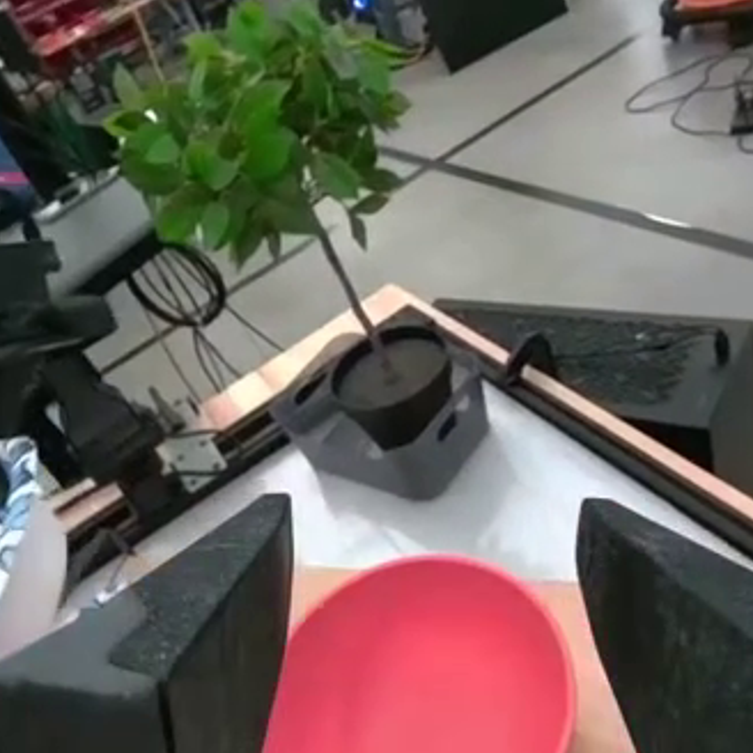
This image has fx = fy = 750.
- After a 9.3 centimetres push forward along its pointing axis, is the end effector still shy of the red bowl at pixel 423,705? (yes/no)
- yes
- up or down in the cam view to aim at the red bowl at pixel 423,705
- down
